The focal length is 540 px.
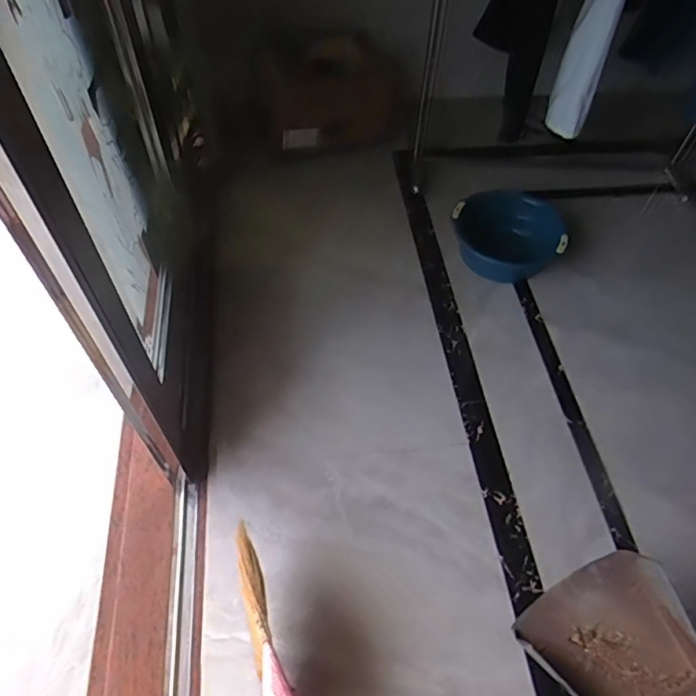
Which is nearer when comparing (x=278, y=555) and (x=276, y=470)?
(x=278, y=555)

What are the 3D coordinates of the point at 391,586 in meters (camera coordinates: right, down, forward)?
(0.094, 0.515, 1.162)

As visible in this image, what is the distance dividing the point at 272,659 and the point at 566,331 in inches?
45.09

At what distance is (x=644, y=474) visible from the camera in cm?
132.7

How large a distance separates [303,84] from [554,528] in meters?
1.60

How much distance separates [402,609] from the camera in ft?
3.74

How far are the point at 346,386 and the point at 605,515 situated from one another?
27.87 inches

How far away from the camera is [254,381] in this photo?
4.886 ft

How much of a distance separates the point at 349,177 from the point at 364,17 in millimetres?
467

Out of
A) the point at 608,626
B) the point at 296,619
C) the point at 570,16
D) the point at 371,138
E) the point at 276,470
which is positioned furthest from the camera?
the point at 371,138

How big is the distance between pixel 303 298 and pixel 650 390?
0.98 meters

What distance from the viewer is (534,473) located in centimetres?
132.7

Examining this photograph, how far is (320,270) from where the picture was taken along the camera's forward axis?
5.237ft

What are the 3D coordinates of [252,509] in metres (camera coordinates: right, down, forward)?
(-0.219, 0.371, 1.237)

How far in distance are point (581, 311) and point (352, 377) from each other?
681 millimetres

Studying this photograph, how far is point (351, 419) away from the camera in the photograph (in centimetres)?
139.6

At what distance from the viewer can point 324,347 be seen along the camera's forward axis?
1.55 metres

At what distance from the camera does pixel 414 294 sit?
1.61m

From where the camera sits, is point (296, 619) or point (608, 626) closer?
point (608, 626)

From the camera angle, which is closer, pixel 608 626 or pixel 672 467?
pixel 608 626

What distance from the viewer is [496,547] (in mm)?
1215

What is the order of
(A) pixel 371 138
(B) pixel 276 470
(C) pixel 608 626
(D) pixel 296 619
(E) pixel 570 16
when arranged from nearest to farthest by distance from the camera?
(C) pixel 608 626
(D) pixel 296 619
(B) pixel 276 470
(E) pixel 570 16
(A) pixel 371 138

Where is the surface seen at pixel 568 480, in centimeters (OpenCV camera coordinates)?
(53.5, 32.1, 130.8)
